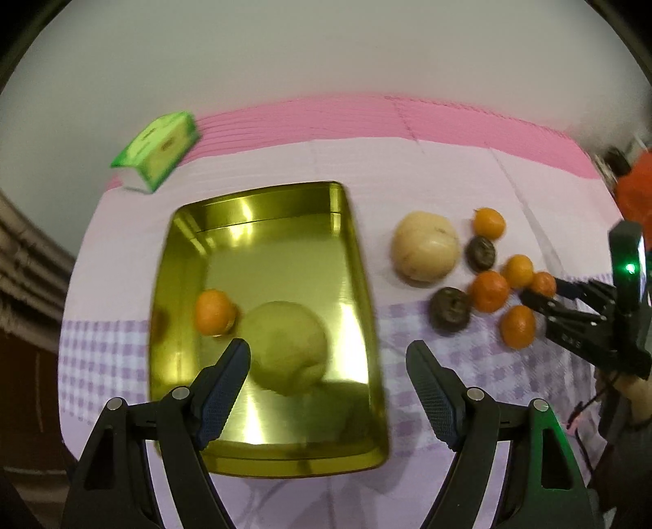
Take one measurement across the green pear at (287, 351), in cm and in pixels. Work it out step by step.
Physical span ≈ 6.6 cm
Endpoints: (272, 301), (300, 393)
Span in the image = √((300 − 272)² + (393 − 301)²) = 96 px
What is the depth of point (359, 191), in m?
0.278
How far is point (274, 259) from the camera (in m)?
0.242
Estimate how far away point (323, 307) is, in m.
0.221
